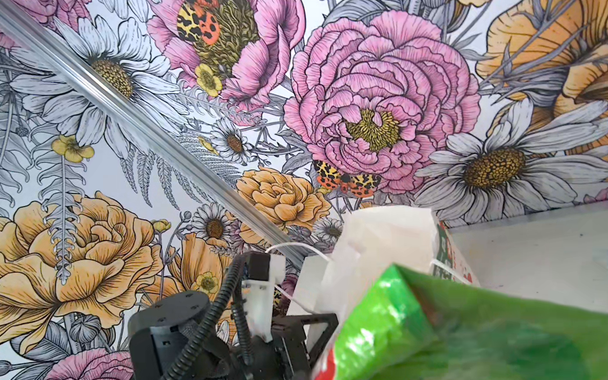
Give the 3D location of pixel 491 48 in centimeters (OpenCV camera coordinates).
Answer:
(25.4, -17.7, 42.0)

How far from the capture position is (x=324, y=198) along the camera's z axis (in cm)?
78.3

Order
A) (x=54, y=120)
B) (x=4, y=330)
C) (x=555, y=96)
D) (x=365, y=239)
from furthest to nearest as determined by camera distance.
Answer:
(x=54, y=120)
(x=4, y=330)
(x=555, y=96)
(x=365, y=239)

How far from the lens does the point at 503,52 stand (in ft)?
1.376

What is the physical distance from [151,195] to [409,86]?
627mm

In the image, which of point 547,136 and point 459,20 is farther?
point 547,136

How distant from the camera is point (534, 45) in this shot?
40.1cm

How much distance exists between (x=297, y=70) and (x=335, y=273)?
33.8 centimetres

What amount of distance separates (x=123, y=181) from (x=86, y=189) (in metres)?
0.075

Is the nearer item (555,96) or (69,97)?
(555,96)

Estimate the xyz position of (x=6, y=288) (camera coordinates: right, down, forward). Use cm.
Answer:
(-53.1, 16.5, 54.3)

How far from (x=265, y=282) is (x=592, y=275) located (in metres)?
0.510

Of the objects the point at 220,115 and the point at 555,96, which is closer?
the point at 555,96

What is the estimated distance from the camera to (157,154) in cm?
79.6

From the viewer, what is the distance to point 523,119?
18.49 inches

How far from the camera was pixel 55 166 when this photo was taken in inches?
25.30

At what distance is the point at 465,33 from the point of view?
42.0 centimetres

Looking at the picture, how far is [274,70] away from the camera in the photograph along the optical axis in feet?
1.851

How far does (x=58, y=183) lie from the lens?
638 mm

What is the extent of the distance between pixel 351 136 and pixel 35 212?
63.2 centimetres

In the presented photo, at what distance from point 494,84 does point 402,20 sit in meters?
0.161

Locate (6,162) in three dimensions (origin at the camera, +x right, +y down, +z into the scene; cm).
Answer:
(-56.1, -4.8, 59.2)

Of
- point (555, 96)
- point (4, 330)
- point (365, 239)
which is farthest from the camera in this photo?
point (4, 330)
